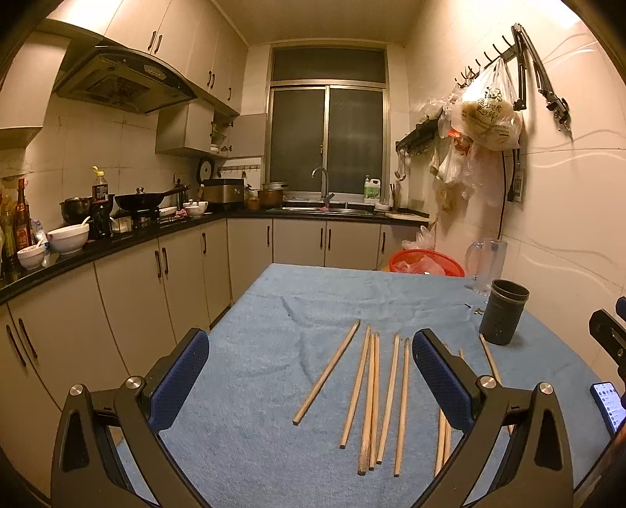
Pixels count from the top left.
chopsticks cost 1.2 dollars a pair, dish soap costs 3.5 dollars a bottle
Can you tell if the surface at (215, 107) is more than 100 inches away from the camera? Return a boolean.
False

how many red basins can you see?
There is one red basin.

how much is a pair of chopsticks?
A pair of chopsticks costs 1.2 dollars.

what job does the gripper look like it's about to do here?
It looks like it's picking up the scattered chopsticks, probably to put them in the dark cup.

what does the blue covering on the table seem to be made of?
It seems to be made of fabric.

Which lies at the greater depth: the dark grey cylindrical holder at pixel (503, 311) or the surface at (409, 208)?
The surface at (409, 208)

